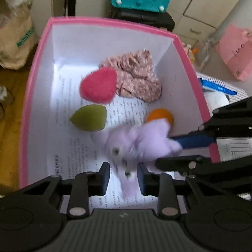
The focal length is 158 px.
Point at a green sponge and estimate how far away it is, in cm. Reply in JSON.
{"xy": [88, 120], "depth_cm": 21.8}
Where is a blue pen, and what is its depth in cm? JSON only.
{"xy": [218, 88], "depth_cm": 26.6}
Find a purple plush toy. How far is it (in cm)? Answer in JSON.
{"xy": [141, 142], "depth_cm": 17.4}
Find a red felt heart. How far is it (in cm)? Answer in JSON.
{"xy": [98, 84], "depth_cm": 23.5}
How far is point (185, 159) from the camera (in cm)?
13.3
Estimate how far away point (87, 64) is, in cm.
27.3
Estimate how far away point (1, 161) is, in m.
0.75
